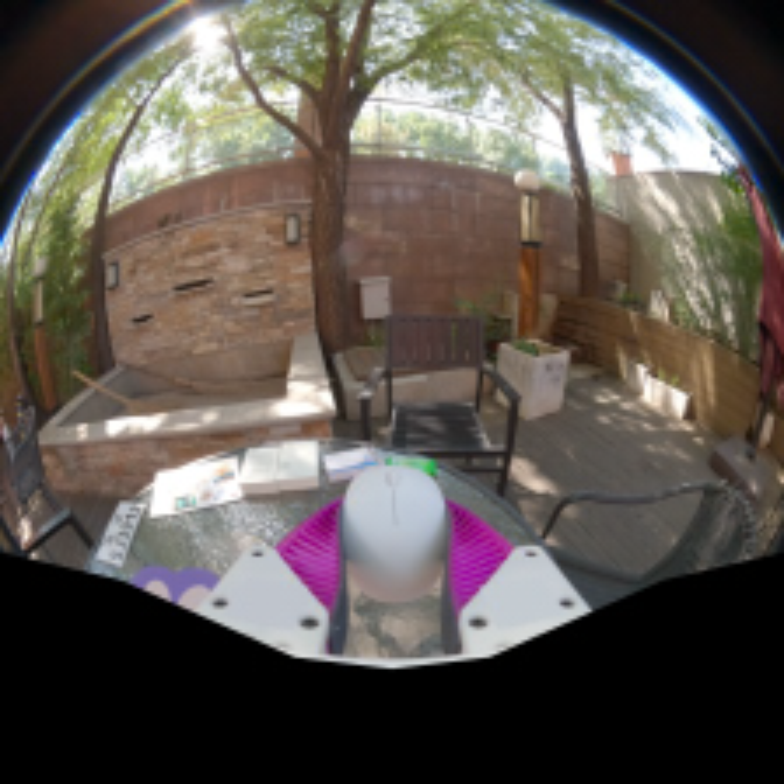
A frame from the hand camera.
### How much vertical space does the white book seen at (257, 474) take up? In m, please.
0.030

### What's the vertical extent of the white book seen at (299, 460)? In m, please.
0.029

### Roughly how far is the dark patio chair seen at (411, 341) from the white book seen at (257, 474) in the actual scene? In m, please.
1.102

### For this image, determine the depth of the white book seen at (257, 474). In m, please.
0.522

